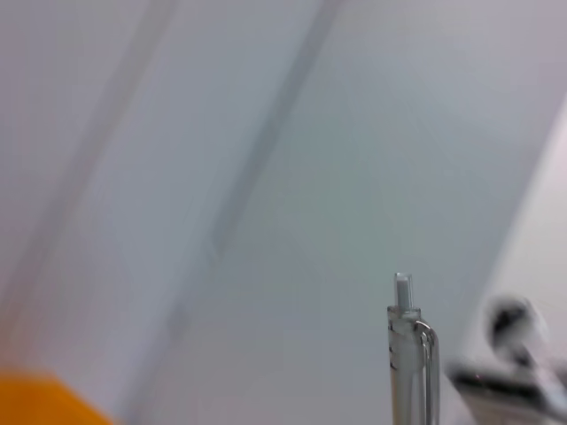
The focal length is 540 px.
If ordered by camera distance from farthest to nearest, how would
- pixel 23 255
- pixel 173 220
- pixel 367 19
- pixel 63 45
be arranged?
pixel 367 19 → pixel 173 220 → pixel 23 255 → pixel 63 45

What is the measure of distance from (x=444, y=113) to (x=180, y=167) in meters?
0.41

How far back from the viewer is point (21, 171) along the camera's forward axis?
1.476 ft

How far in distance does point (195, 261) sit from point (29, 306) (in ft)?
0.93

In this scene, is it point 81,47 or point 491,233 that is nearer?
point 81,47

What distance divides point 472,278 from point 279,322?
29.4 cm

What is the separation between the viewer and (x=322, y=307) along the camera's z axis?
2.710 ft

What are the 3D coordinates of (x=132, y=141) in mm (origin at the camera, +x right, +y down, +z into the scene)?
(-156, -79, 581)

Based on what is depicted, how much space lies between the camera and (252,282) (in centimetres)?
84.5

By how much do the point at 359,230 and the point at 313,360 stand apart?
21.0 cm

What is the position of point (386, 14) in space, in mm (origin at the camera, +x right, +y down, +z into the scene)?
(173, -318, 862)

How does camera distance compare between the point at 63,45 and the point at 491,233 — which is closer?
the point at 63,45

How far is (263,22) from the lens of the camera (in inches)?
29.41

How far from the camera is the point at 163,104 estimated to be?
603 mm

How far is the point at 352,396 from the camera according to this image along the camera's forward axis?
0.80 m

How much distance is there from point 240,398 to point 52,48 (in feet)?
1.90

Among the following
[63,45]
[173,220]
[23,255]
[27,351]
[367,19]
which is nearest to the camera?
[63,45]

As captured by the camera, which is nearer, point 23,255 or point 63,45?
point 63,45

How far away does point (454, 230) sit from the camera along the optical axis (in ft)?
2.65

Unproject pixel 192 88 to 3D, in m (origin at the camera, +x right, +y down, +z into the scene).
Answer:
(-0.102, -0.151, 0.650)

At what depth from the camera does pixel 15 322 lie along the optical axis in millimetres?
540

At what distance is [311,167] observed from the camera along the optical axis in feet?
2.80

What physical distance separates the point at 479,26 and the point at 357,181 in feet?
0.99
